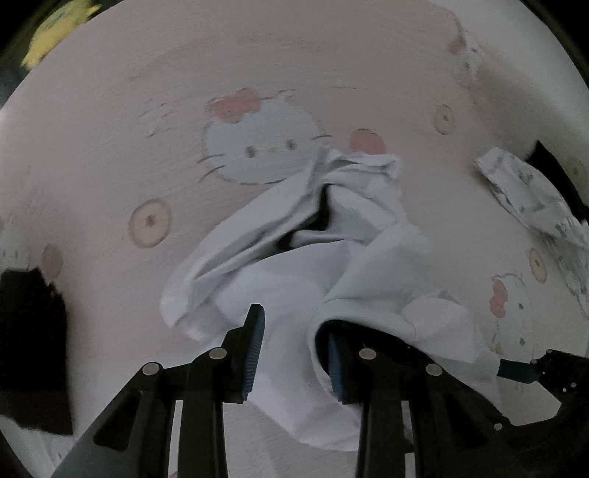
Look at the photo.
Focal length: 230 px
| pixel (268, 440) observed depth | 0.15 m |
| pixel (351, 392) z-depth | 0.07 m |
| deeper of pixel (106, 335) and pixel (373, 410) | pixel (106, 335) |
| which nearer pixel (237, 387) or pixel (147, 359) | pixel (237, 387) |
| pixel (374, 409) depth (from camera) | 0.05 m |
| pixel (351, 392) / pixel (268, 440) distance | 0.16 m |
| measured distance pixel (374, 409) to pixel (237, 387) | 0.05 m |
